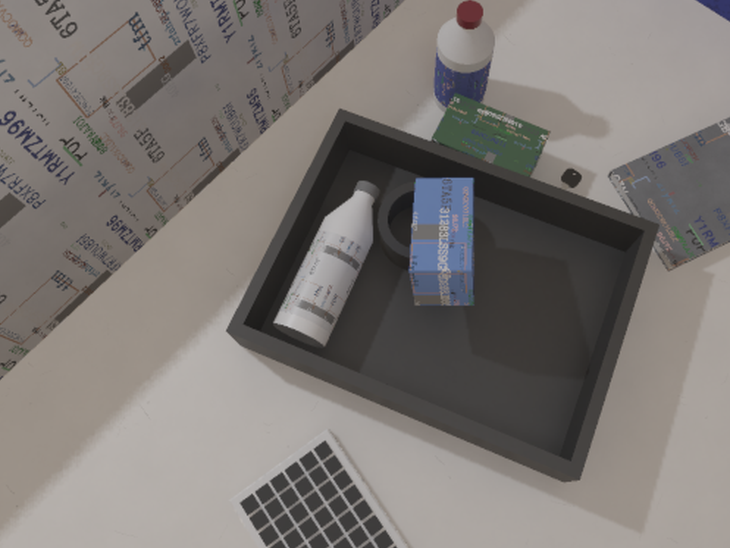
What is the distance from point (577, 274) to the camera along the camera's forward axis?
0.835 metres

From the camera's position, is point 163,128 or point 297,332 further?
point 163,128

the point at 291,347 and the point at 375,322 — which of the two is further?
the point at 375,322

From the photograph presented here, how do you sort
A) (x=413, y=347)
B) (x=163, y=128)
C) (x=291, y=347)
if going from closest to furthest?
(x=291, y=347) → (x=413, y=347) → (x=163, y=128)

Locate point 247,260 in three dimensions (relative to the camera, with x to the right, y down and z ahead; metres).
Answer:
(-0.145, -0.017, 0.866)

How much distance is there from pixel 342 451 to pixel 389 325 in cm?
15.5

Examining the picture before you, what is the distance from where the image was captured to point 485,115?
0.837 metres

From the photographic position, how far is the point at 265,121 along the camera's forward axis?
3.926 ft

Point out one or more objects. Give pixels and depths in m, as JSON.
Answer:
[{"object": "box", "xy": [442, 241], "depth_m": 0.712}, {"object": "book", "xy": [711, 188], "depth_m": 0.846}, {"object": "bottle", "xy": [463, 56], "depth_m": 0.798}]

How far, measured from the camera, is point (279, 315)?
2.575 feet

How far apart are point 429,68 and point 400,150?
16.7 cm

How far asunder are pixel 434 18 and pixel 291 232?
15.59 inches

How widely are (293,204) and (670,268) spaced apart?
46.1 cm

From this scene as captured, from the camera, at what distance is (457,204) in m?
0.734

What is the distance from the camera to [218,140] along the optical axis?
1124 millimetres

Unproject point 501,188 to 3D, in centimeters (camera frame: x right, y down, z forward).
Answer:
(16.4, -10.2, 82.6)

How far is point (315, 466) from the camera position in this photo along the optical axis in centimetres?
77.2

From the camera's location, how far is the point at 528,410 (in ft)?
2.586
